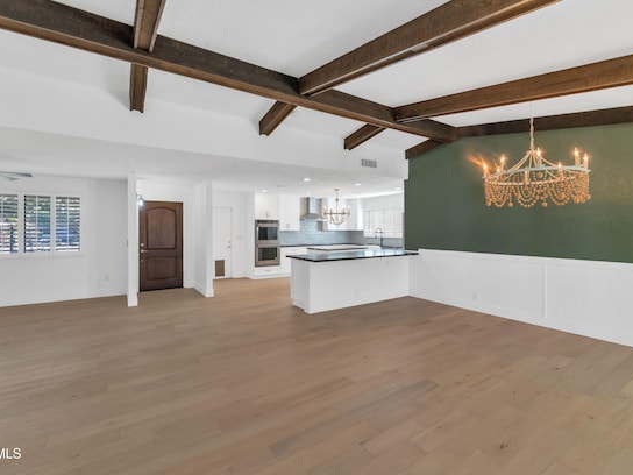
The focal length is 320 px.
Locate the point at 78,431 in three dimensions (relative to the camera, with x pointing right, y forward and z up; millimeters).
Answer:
(-1685, 2272, -1372)

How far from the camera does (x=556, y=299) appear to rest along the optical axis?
460 centimetres

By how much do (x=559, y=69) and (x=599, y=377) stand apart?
3.05 m

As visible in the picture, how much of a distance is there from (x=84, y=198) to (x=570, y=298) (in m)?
8.58

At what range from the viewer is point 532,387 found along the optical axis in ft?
9.66

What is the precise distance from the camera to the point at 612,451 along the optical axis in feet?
6.97

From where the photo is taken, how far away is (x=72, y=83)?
11.2 feet

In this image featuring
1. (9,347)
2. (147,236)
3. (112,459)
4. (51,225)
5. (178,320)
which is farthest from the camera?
(147,236)

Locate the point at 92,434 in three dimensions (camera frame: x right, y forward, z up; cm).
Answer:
(-156, 223, -137)

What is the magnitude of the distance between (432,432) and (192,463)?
5.27ft

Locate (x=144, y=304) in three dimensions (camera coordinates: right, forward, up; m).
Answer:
(-3.21, 6.01, -1.25)

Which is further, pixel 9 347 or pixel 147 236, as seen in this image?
pixel 147 236

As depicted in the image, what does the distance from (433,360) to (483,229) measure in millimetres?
2857

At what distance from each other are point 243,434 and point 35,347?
3261mm

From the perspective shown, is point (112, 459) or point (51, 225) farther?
point (51, 225)

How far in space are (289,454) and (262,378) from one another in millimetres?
1068

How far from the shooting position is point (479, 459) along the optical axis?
6.64 ft

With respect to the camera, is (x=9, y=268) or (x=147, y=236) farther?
(x=147, y=236)

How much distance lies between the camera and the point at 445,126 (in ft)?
17.5

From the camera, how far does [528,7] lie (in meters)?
2.06

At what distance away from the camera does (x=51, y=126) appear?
331cm

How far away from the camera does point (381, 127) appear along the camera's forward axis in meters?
4.84

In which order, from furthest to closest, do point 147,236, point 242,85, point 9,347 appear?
1. point 147,236
2. point 9,347
3. point 242,85
